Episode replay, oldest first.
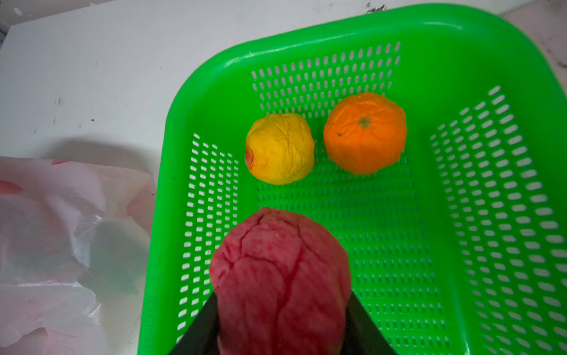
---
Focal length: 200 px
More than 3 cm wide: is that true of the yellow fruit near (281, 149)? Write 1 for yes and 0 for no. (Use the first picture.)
1
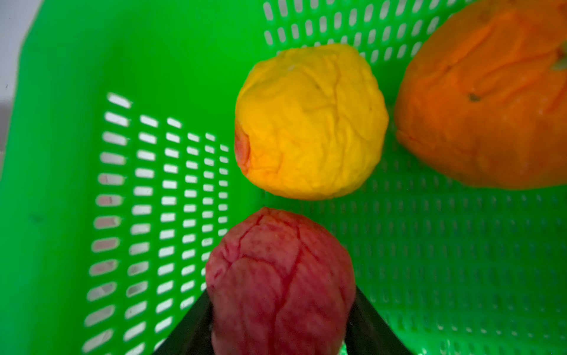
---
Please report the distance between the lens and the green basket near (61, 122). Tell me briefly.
The green basket near (61, 122) has a depth from the camera of 6 cm.
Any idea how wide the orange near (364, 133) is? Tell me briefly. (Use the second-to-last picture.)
For the orange near (364, 133), the width is 7 cm.
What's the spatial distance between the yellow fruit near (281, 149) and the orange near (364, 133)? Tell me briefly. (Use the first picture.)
The 3D distance between the yellow fruit near (281, 149) and the orange near (364, 133) comes to 7 cm.
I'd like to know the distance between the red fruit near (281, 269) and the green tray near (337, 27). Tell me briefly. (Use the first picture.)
Straight-line distance, the red fruit near (281, 269) to the green tray near (337, 27): 17 cm.
